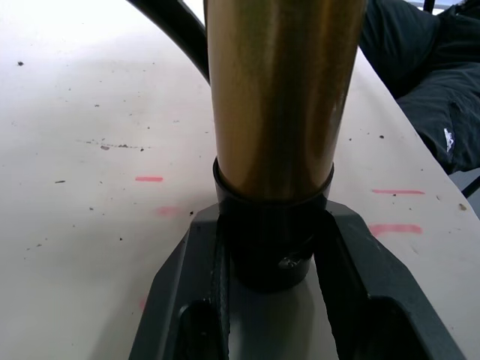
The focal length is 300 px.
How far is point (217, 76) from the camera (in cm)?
5.8
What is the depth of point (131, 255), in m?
0.100
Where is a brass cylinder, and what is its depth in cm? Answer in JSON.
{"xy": [289, 153], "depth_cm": 6.0}
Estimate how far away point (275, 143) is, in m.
0.059
